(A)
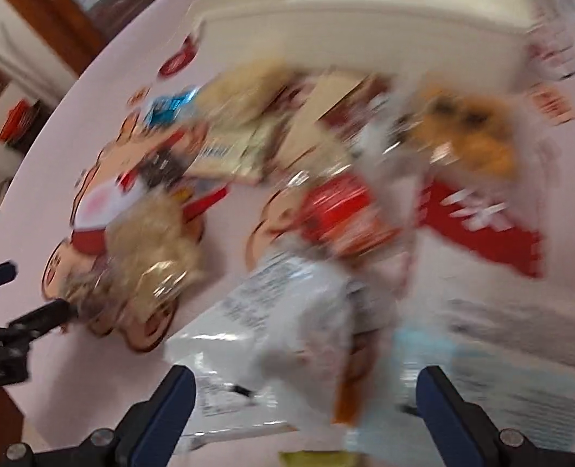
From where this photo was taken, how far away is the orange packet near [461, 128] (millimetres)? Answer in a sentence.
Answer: Its depth is about 179 mm.
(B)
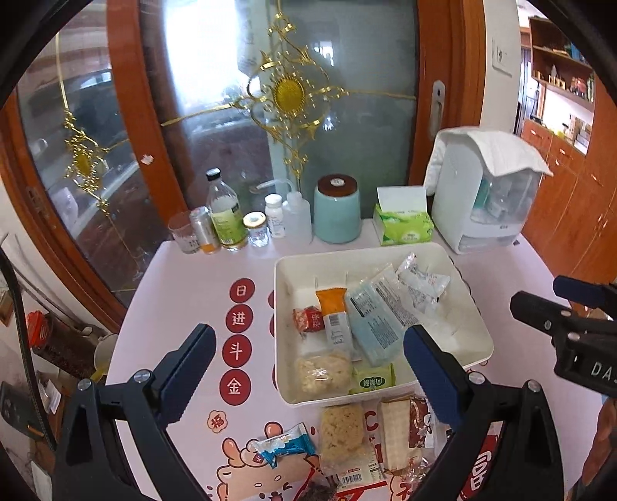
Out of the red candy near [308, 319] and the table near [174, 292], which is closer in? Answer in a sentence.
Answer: The red candy sits closer.
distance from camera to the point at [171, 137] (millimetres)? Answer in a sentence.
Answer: It's 430 mm away.
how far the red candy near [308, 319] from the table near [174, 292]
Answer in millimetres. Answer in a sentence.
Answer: It comes to 320 mm.
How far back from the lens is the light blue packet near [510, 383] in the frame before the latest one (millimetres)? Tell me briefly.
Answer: 126 mm from the camera.
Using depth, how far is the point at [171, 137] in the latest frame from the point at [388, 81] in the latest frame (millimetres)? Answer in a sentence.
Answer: It comes to 509 mm.
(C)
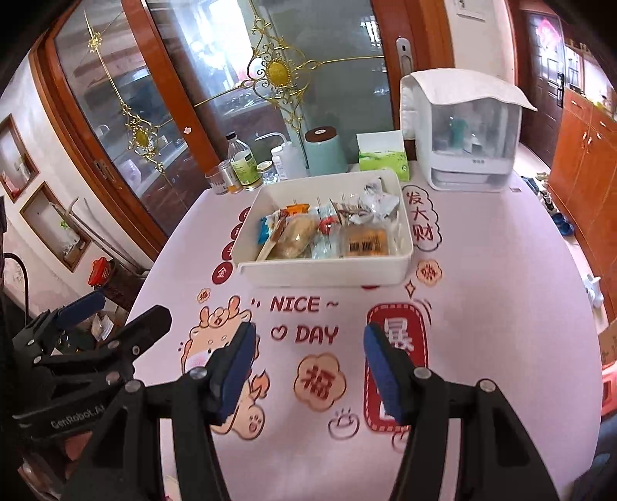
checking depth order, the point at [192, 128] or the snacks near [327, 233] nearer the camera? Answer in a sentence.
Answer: The snacks near [327, 233] are closer.
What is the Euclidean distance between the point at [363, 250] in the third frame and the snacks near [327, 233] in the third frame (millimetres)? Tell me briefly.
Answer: 83 mm or so.
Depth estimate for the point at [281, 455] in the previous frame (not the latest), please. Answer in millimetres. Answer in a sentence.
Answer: It's roughly 237 mm from the lens.
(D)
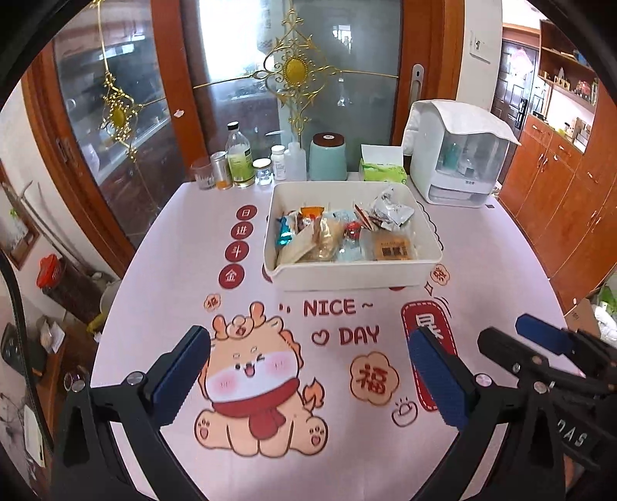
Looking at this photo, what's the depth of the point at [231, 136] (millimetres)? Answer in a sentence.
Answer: The camera is 558 mm from the point at [231, 136].
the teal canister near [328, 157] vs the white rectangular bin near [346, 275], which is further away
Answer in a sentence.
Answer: It would be the teal canister.
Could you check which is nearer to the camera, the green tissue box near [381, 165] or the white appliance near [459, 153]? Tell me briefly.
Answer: The white appliance, I think.
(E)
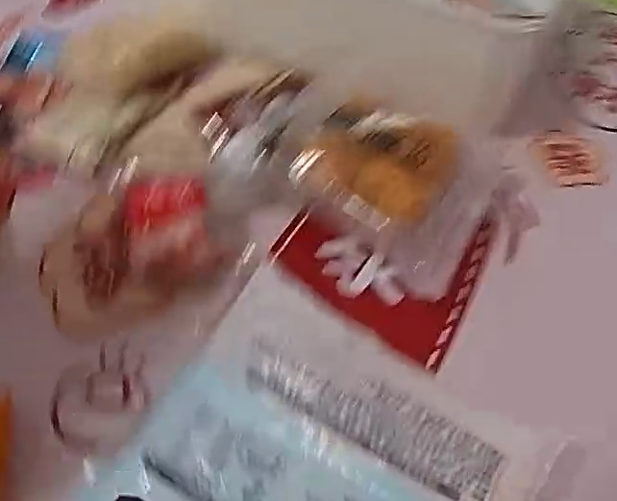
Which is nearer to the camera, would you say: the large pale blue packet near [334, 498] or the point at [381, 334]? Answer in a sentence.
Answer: The nearer one is the large pale blue packet near [334, 498].
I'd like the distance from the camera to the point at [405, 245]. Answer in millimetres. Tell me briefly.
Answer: Close to 251 mm.
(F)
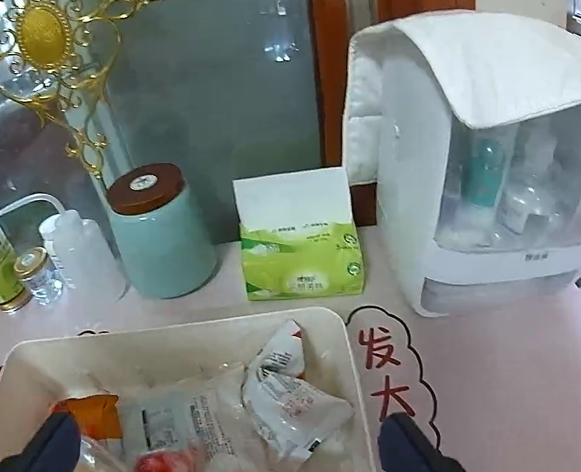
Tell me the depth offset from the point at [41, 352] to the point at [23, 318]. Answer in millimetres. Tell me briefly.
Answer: 131 mm, approximately.
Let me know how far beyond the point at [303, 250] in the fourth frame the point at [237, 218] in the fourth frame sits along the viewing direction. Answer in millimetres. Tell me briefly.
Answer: Around 154 mm, I think.
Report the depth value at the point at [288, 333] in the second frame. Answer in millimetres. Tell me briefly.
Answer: About 373 mm.
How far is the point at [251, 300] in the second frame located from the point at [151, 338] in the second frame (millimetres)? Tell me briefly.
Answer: About 234 mm apart.
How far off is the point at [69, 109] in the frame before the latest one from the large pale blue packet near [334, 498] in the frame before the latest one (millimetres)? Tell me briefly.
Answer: Somewhere around 271 mm.
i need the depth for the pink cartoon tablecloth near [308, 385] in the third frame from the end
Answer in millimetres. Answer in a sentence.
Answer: It's 327 mm away.
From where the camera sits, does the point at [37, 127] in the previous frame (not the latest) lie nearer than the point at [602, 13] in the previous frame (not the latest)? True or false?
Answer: True
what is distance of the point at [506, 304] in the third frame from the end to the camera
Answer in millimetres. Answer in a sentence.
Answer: The camera is 387 mm from the point at [506, 304] in the third frame from the end.
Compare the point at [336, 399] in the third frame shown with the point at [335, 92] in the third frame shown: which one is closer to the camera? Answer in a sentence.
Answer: The point at [336, 399] in the third frame shown is closest.
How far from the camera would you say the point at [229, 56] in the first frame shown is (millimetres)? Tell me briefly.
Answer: 302 mm.
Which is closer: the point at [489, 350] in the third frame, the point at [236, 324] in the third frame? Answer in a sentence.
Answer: The point at [489, 350] in the third frame is the nearer one.
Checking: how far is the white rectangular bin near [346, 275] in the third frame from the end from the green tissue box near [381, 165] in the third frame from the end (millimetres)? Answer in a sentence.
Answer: The distance is about 387 mm.
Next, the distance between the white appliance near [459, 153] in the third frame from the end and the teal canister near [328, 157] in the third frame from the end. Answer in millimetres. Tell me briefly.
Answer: approx 360 mm
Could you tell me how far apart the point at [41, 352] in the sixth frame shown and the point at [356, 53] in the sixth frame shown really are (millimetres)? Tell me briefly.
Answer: About 417 mm apart.
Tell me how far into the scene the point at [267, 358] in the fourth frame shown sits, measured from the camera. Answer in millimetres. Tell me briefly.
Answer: Maybe 357 mm.
